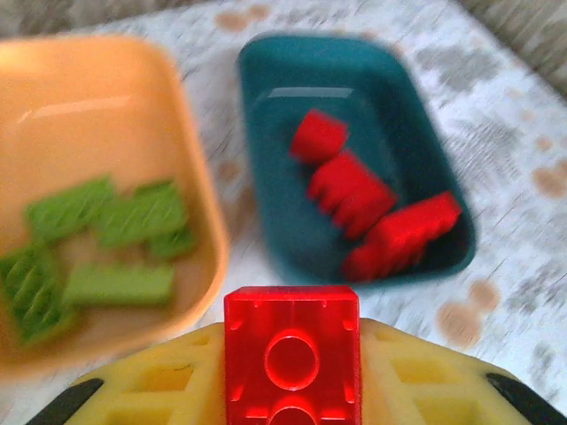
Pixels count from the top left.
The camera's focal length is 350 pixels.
Q1. With x growing to the right, is centre_x minus the orange container at pixel x=93, y=106's x less than zero?
A1. No.

Q2. To centre the orange container at pixel x=93, y=106 by trimming the frame, which side should I trim, left or right?
A2. Right.

